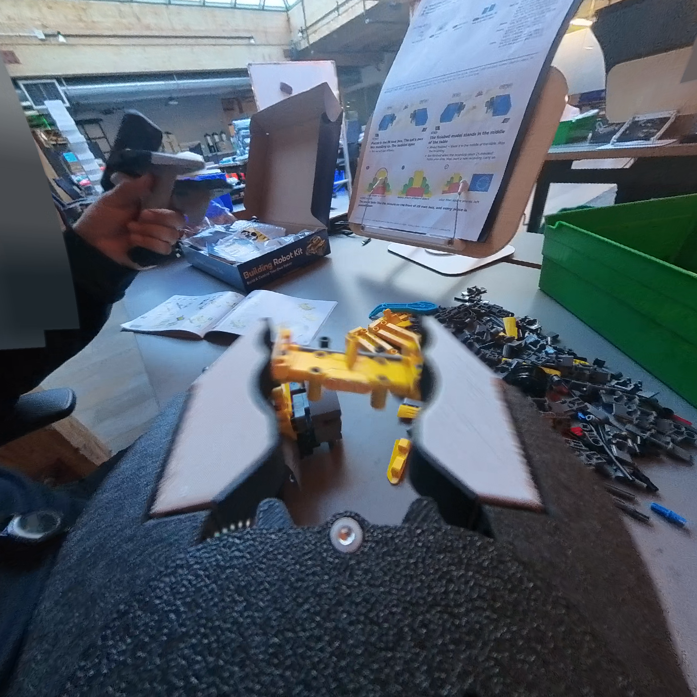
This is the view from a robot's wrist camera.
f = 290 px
depth of the spot at 453,316: 383 mm
spatial distance the spot at 453,316 to the spot at 276,263: 374 mm
the spot at 245,146 distance to camera: 3924 mm
the spot at 276,263 depth value: 591 mm
camera depth of the spot at 174,489: 62 mm
depth to the spot at 558,240: 377 mm
depth at the spot at 132,538: 54 mm
the spot at 640,419 distance from viewpoint: 235 mm
